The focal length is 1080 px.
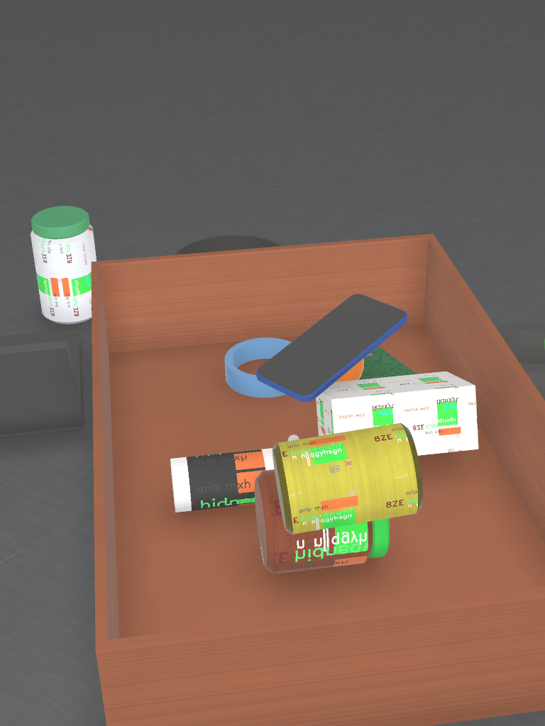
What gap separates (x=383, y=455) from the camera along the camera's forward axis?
0.840 metres

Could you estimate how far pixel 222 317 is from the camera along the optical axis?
1.280 m

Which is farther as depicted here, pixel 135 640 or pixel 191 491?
pixel 191 491

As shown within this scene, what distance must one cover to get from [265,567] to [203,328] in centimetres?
40.3

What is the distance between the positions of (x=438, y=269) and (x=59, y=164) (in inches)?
33.15

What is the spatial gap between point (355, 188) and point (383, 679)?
1066 mm

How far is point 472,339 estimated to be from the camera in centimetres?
113.0

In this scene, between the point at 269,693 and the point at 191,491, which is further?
the point at 191,491

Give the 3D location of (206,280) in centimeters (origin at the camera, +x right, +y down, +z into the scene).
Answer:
(-7.7, -9.6, 125.1)

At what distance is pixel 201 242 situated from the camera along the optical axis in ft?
4.765

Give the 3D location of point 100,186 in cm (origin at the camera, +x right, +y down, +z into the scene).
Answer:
(-27.7, -28.4, 173.9)

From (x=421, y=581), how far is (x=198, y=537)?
0.680 ft

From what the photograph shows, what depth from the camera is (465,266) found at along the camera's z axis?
4.806 feet

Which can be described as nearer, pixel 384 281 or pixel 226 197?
pixel 384 281

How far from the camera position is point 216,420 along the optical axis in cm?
115.6

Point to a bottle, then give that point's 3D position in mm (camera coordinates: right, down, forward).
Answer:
[218,478], at (-50, 107, 998)

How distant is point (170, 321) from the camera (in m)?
1.272

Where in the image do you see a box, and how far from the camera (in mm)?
[407, 403], 1021 mm

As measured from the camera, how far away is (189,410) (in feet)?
3.846
